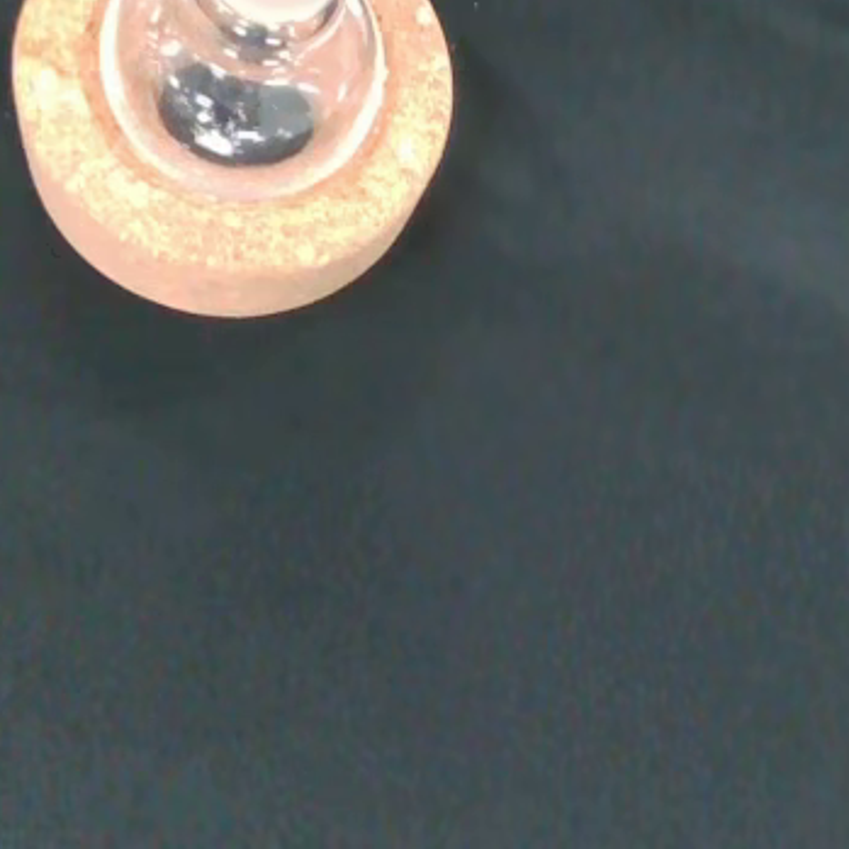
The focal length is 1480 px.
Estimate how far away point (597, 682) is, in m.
0.288
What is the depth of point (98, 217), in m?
0.258
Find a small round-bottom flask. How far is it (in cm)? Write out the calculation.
Location: (242, 59)
Opposite edges: (108, 9), (370, 9)
Size in pixels = 370 - 108 = 262 px
Real size ≈ 4.5 cm
Distance = focal length * real size / size in pixels = 1480 * 4.5 / 262 = 25.4 cm
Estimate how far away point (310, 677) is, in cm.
27.4
